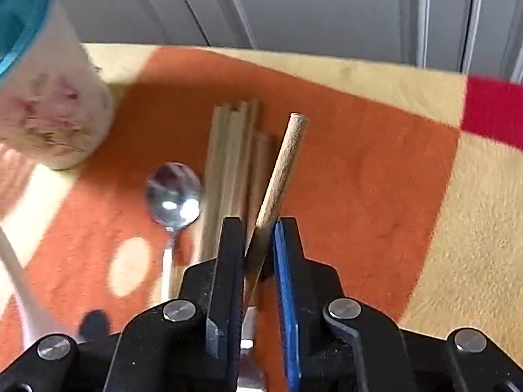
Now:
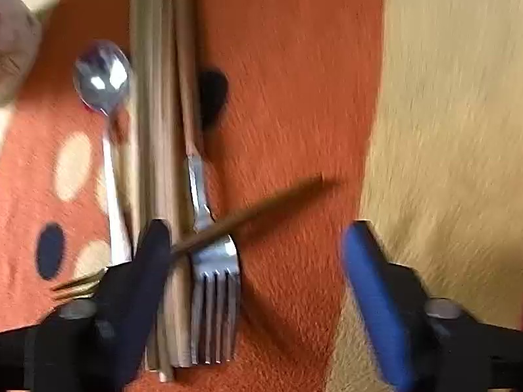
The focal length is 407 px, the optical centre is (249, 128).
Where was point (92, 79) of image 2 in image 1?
[164, 202]
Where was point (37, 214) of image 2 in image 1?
[86, 296]
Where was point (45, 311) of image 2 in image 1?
hidden
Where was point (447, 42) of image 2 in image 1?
[484, 255]
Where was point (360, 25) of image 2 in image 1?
[417, 221]
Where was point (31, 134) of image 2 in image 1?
[89, 216]
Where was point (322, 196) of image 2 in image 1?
hidden
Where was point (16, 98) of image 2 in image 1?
[79, 172]
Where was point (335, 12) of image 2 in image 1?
[399, 201]
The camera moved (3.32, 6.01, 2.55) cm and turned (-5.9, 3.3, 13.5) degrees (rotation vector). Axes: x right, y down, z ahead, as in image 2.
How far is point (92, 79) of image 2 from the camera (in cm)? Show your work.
Same point in image 1: (164, 202)
Lens distortion: too large to triangulate
Depth: about 22.2 cm
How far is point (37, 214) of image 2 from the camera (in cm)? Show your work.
Same point in image 1: (86, 296)
Lens distortion: too large to triangulate
Depth: about 22.4 cm
